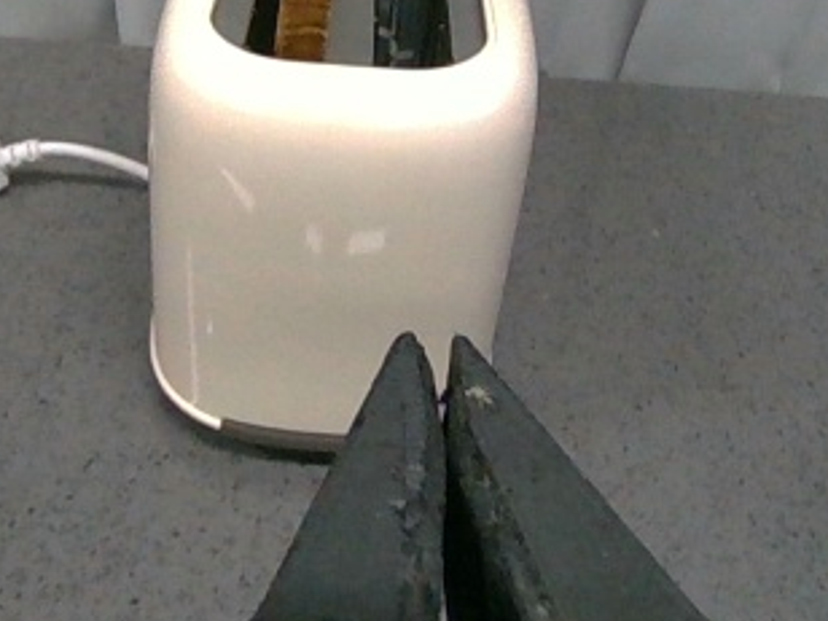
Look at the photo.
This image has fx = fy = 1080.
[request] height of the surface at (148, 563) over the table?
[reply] 0.0 centimetres
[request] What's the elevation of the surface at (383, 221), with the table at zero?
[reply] 12.0 centimetres
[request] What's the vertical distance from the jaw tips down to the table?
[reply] 25.3 centimetres
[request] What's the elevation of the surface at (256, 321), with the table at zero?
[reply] 7.4 centimetres
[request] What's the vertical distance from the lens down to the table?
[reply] 32.8 centimetres
